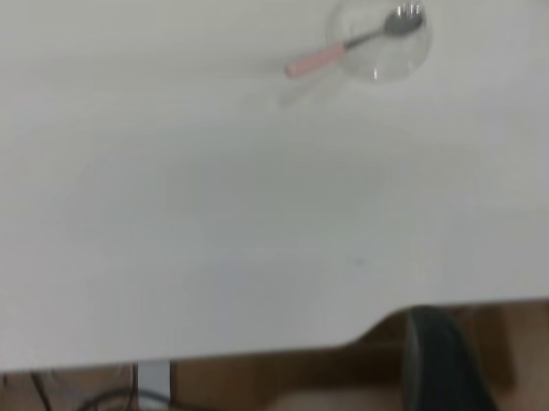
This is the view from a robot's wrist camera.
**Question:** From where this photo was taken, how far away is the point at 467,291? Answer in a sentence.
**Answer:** From the viewpoint of this photo, the point at 467,291 is 455 mm away.

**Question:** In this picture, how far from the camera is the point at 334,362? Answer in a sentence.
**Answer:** From the lens, the point at 334,362 is about 1166 mm away.

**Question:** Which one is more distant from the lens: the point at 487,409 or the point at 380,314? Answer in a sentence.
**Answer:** Between the point at 487,409 and the point at 380,314, the one lying at greater depth is the point at 380,314.

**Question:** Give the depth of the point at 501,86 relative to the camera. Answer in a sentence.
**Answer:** The camera's distance to the point at 501,86 comes out to 507 mm.

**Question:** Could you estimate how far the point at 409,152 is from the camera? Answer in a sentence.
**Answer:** The camera sees the point at 409,152 at a depth of 489 mm.

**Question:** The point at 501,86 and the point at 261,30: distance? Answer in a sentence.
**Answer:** The segment joining the point at 501,86 and the point at 261,30 has a length of 207 mm.

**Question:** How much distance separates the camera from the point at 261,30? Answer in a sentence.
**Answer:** Seen from the camera, the point at 261,30 lies at a depth of 522 mm.

